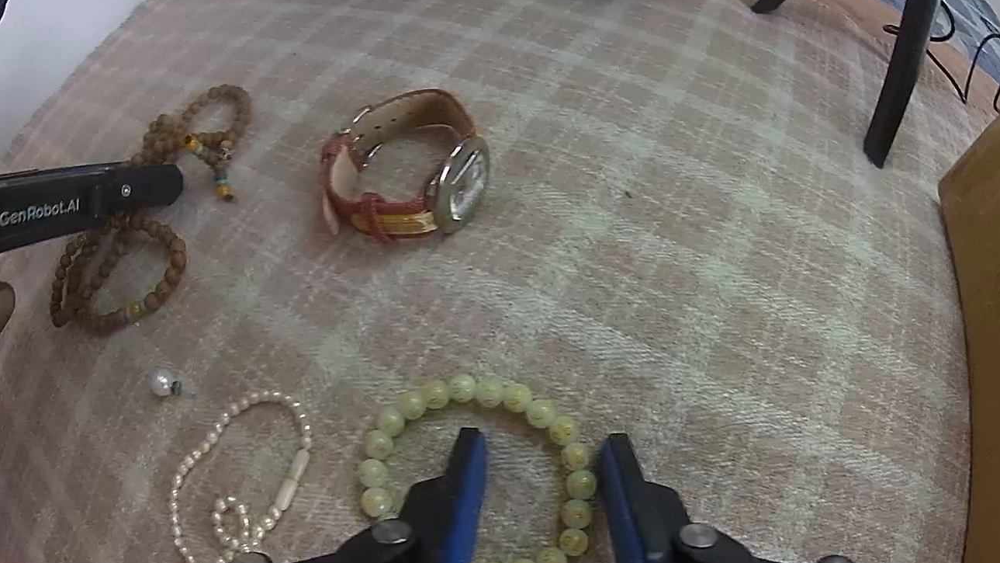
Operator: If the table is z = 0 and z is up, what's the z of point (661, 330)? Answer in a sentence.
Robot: It's 0 centimeters up.
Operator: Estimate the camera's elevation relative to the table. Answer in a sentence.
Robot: The camera is at 13 centimeters.
